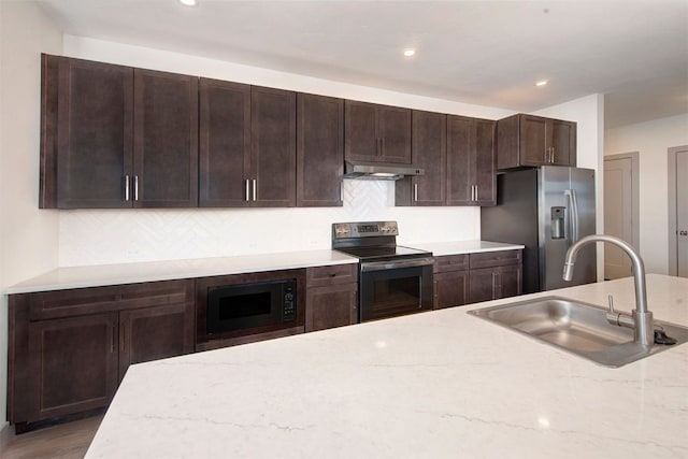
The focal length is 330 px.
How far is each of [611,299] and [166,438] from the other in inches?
58.9

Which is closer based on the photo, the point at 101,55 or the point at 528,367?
the point at 528,367

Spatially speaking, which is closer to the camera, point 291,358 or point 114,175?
point 291,358

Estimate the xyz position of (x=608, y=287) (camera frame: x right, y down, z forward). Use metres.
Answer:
(1.43, 0.31, 1.77)

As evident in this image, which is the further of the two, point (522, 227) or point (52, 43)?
point (522, 227)

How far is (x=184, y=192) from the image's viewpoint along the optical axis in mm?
2443

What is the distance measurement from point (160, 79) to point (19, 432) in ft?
7.80

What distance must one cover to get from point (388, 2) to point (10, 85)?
7.25ft

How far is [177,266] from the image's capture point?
2436 mm

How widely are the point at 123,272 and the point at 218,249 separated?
0.75 m

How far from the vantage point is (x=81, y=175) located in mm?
2176

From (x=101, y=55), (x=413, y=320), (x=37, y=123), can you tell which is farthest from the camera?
(x=101, y=55)

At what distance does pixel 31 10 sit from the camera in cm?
199

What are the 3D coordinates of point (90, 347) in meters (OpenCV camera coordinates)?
(-1.52, 0.71, 1.97)

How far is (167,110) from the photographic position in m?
2.38

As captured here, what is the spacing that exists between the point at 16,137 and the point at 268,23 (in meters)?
1.66

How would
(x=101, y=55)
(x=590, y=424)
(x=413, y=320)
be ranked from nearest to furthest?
(x=590, y=424) → (x=413, y=320) → (x=101, y=55)

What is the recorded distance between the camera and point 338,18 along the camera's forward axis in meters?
2.22

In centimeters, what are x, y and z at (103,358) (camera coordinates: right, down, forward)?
(-146, 79, 201)

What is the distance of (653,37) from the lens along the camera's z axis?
8.13 feet

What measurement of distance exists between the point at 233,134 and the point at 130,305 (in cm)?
140

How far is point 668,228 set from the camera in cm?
466

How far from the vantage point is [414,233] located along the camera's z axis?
12.3 ft
